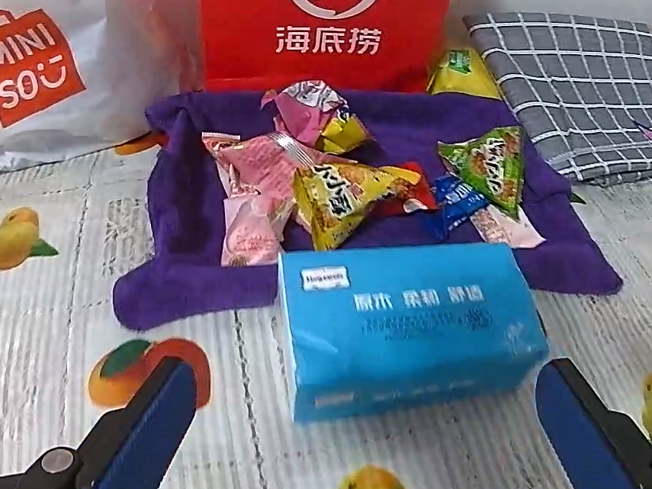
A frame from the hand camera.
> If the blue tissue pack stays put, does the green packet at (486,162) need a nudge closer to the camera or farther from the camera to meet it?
closer
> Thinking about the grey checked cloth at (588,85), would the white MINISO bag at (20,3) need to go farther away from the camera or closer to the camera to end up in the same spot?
farther
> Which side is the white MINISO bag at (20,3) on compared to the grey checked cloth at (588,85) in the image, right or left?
left
